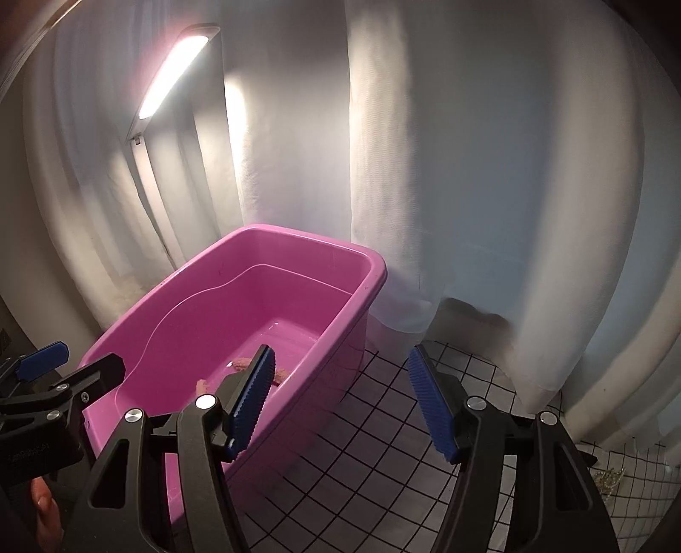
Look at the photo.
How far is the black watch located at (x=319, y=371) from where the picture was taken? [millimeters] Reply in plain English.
No black watch in view, so I can't say.

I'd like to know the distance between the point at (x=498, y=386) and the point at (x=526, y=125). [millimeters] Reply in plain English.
Estimated: 352 millimeters.

